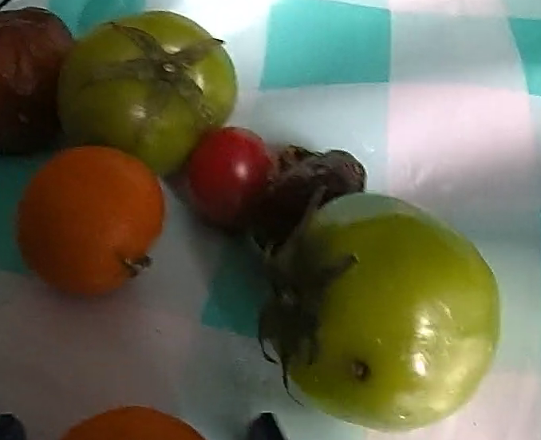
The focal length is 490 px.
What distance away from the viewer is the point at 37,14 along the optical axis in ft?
0.55

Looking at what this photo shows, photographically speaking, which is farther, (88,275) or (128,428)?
(88,275)

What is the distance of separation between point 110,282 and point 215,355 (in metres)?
0.04

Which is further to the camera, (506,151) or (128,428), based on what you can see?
(506,151)

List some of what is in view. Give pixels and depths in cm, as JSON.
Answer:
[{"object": "dark small fruit", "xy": [317, 175], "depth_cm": 14.5}, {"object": "red tomato", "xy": [227, 172], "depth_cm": 15.6}]

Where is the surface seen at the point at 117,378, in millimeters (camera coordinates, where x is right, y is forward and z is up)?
(-40, 122, -42)

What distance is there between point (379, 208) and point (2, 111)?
0.427 feet

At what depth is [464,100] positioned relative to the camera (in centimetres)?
17.1

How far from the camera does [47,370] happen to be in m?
0.12

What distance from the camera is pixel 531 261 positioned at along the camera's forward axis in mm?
126

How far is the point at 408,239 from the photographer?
0.11 meters

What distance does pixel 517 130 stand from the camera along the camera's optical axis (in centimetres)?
15.8

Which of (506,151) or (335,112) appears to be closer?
(506,151)

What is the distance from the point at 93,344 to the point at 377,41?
16.4 centimetres

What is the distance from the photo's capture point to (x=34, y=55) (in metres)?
0.16

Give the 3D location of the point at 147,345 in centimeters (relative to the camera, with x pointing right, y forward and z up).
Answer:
(-3.4, 13.1, -3.5)

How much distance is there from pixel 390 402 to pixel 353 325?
0.02m

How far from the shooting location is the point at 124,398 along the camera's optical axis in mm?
118
